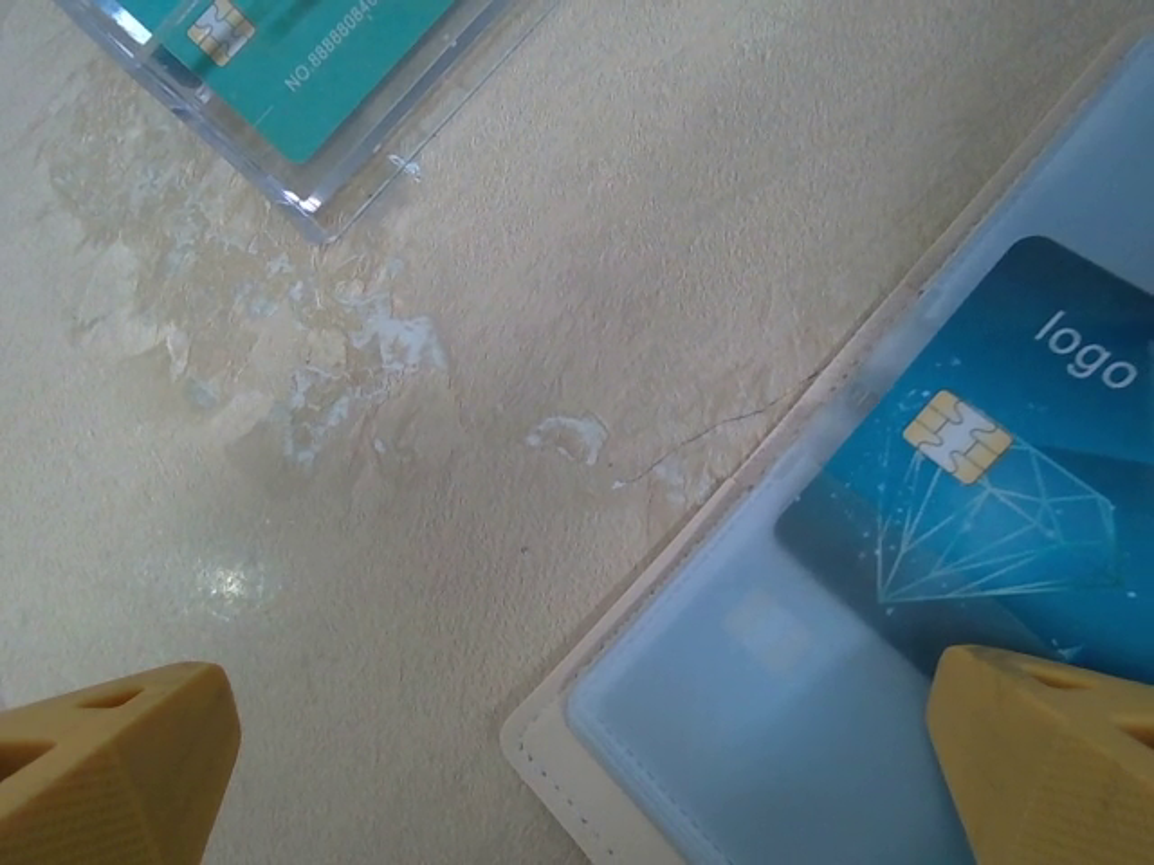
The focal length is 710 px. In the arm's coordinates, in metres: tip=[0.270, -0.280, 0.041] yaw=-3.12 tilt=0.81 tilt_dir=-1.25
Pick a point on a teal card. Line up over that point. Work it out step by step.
Teal card: pixel (298, 62)
Where the gripper would land: (614, 679)
Offset right in the image ≈ -0.062 m
Offset up in the image ≈ 0.123 m
Image right, in the arm's axes = (cos(yaw), sin(yaw)) = (cos(-3.12), sin(-3.12)) = (-1.000, -0.022)
Image up, in the arm's axes = (-sin(yaw), cos(yaw)) = (0.022, -1.000)
Move = offset right × image right + offset up × image up = -0.062 × (-1.000, -0.022) + 0.123 × (0.022, -1.000) = (0.065, -0.122) m
Goal = tip + move = (0.270, -0.280) + (0.065, -0.122) = (0.335, -0.402) m
Distance to move = √(0.065² + (-0.122)²) = 0.138 m
Lined up already (within 0.02 m)? 0.138 ≥ 0.02, so no
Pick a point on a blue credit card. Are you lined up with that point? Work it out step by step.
Blue credit card: pixel (1010, 489)
Where the gripper would land: (614, 679)
Offset right in the image ≈ 0.059 m
Offset up in the image ≈ 0.025 m
Image right, in the arm's axes = (cos(yaw), sin(yaw)) = (cos(-3.12), sin(-3.12)) = (-1.000, -0.022)
Image up, in the arm's axes = (-sin(yaw), cos(yaw)) = (0.022, -1.000)
Move = offset right × image right + offset up × image up = 0.059 × (-1.000, -0.022) + 0.025 × (0.022, -1.000) = (-0.058, -0.026) m
Goal = tip + move = (0.270, -0.280) + (-0.058, -0.026) = (0.212, -0.306) m
Distance to move = √((-0.058)² + (-0.026)²) = 0.064 m
Lined up (within 0.02 m)? 0.064 ≥ 0.02, so no
